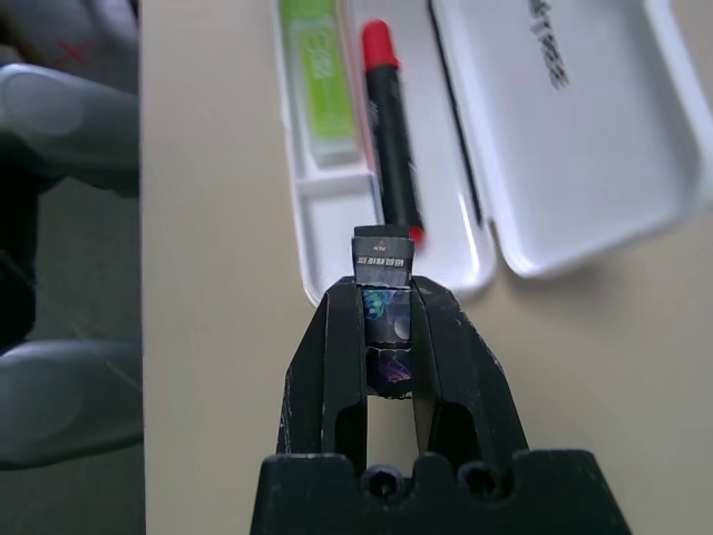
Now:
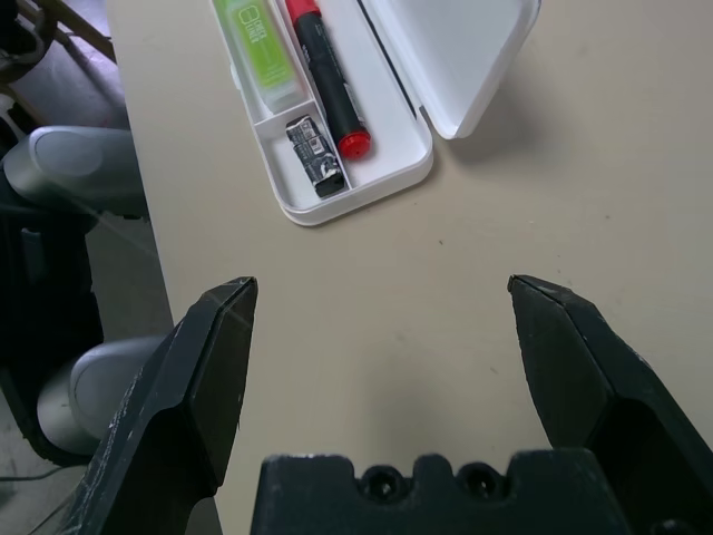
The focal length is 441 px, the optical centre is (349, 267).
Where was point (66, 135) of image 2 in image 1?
[44, 80]
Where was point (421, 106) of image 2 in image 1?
[492, 221]
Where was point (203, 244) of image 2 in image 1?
[201, 302]
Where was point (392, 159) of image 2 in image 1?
[443, 267]
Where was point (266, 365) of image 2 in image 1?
[249, 472]
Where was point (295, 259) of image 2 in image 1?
hidden
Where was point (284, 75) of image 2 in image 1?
[344, 129]
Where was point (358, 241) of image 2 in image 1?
hidden
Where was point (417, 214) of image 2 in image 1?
hidden
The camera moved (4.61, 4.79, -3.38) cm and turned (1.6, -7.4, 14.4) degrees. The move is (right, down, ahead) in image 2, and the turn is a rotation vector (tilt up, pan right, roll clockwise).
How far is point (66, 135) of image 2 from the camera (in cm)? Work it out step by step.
Match in image 1: (44, 80)
Lens distortion: small
Without the rotation = (44, 80) rotated by (-1.6, 7.4, -14.4) degrees = (92, 176)
Shift in y = 176 - 135 = 41 px
Pixels from centre = 176 - 267 = -91 px
Depth = (focal length * move down - pixels from centre * move ahead) / shift = (441 * 4.79 - (-91) * (-3.38)) / 41 = (2112.39 - 307.58) / 41 = 1804.81 / 41 = 44.0 cm
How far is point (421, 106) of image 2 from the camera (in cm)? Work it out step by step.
Match in image 1: (492, 221)
Lens distortion: small
Without the rotation = (492, 221) rotated by (-1.6, 7.4, -14.4) degrees = (541, 188)
Shift in x = 541 - 421 = 120 px
Pixels from centre = 541 - 349 = 192 px
Depth = (focal length * move right - pixels from centre * move ahead) / shift = (441 * 4.61 - 192 * (-3.38)) / 120 = (2033.01 - (-648.96)) / 120 = 2681.97 / 120 = 22.3 cm
